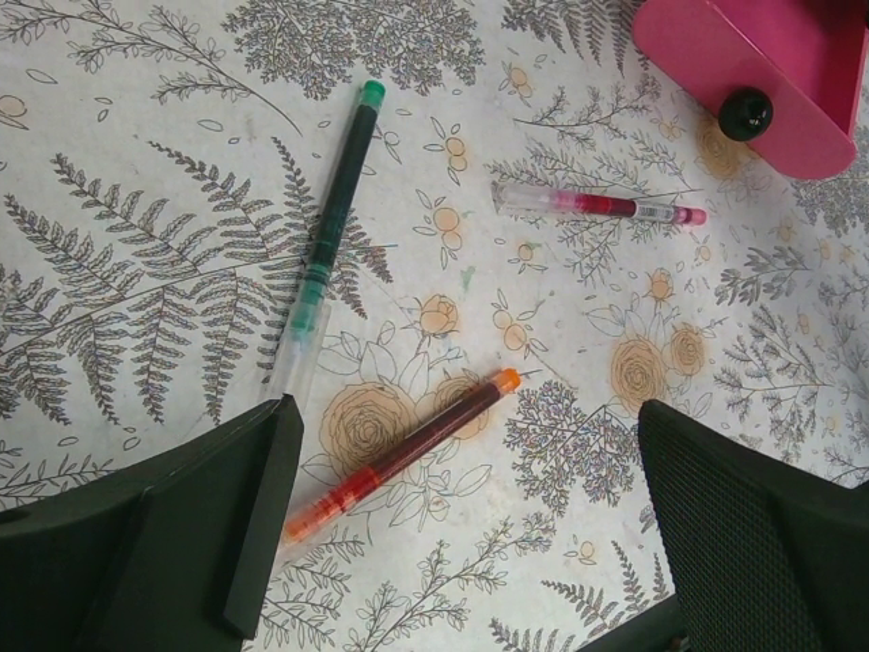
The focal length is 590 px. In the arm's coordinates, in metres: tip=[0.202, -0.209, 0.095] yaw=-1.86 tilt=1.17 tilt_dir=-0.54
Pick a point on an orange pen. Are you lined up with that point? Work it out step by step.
Orange pen: pixel (364, 481)
Going straight down, the gripper lands at: (352, 425)
Gap right in the picture ≈ 0.002 m
Gap up in the picture ≈ -0.020 m
Picture right, in the arm's axes = (cos(yaw), sin(yaw)) = (cos(-1.86), sin(-1.86)) = (-0.285, -0.958)
Picture up, in the arm's axes = (-sin(yaw), cos(yaw)) = (0.958, -0.285)
Move = gap right × picture right + gap up × picture up = 0.002 × (-0.285, -0.958) + (-0.020) × (0.958, -0.285) = (-0.020, 0.004) m
Target = tip + move = (0.202, -0.209) + (-0.020, 0.004) = (0.182, -0.205) m
Distance to move = √((-0.020)² + 0.004²) = 0.02040 m
Lined up (within 0.02 m)? 0.02040 ≥ 0.02, so no
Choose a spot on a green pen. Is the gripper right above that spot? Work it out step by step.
Green pen: pixel (296, 353)
Going straight down, the gripper lands at: (352, 425)
Gap right in the picture ≈ -0.025 m
Gap up in the picture ≈ 0.024 m
Picture right, in the arm's axes = (cos(yaw), sin(yaw)) = (cos(-1.86), sin(-1.86)) = (-0.285, -0.958)
Picture up, in the arm's axes = (-sin(yaw), cos(yaw)) = (0.958, -0.285)
Move = gap right × picture right + gap up × picture up = -0.025 × (-0.285, -0.958) + 0.024 × (0.958, -0.285) = (0.030, 0.017) m
Target = tip + move = (0.202, -0.209) + (0.030, 0.017) = (0.232, -0.192) m
Distance to move = √(0.030² + 0.017²) = 0.034 m
Lined up (within 0.02 m)? 0.034 ≥ 0.02, so no
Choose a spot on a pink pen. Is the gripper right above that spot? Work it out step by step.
Pink pen: pixel (516, 197)
Going straight down, the gripper lands at: (352, 425)
Gap right in the picture ≈ 0.069 m
Gap up in the picture ≈ 0.106 m
Picture right, in the arm's axes = (cos(yaw), sin(yaw)) = (cos(-1.86), sin(-1.86)) = (-0.285, -0.958)
Picture up, in the arm's axes = (-sin(yaw), cos(yaw)) = (0.958, -0.285)
Move = gap right × picture right + gap up × picture up = 0.069 × (-0.285, -0.958) + 0.106 × (0.958, -0.285) = (0.082, -0.096) m
Target = tip + move = (0.202, -0.209) + (0.082, -0.096) = (0.284, -0.305) m
Distance to move = √(0.082² + (-0.096)²) = 0.126 m
Lined up (within 0.02 m)? 0.126 ≥ 0.02, so no
